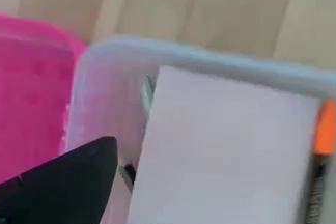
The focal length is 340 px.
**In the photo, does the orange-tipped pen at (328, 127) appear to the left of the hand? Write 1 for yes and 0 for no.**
0

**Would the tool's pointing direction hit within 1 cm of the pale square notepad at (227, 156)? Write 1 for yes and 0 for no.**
0

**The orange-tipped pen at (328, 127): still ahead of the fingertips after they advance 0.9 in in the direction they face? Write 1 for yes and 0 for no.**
1

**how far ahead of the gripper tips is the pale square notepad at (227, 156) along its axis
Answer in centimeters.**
4.1 cm

